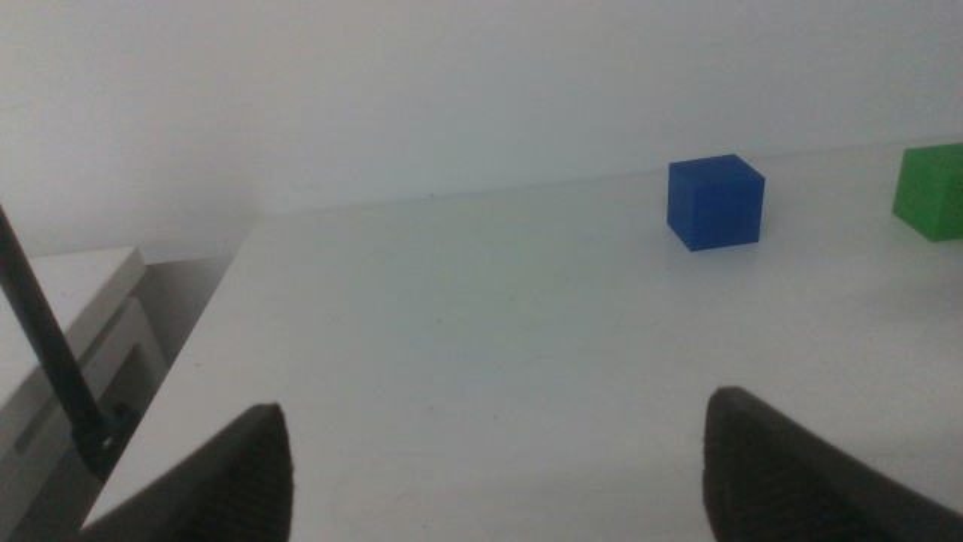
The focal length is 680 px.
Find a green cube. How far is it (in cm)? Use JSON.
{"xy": [933, 191], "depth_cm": 47.2}
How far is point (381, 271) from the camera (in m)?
0.541
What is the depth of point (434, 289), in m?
0.507
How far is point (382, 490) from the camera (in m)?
0.340
